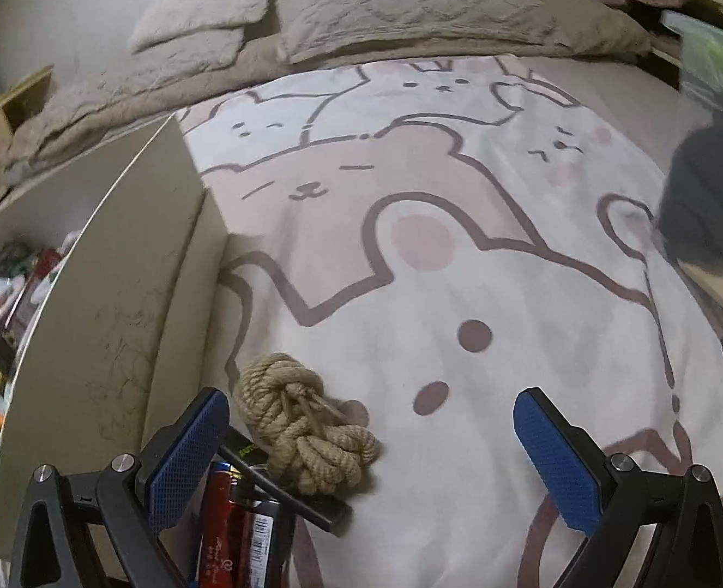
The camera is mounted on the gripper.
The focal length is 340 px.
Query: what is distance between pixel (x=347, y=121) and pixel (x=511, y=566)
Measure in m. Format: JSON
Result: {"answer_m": 0.448}
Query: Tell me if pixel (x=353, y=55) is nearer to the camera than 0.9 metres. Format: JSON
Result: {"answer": true}
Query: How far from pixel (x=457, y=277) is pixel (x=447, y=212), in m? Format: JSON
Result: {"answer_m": 0.068}
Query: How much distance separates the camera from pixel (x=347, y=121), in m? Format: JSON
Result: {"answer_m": 0.385}
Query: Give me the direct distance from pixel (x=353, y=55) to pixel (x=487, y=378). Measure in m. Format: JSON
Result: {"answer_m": 0.694}
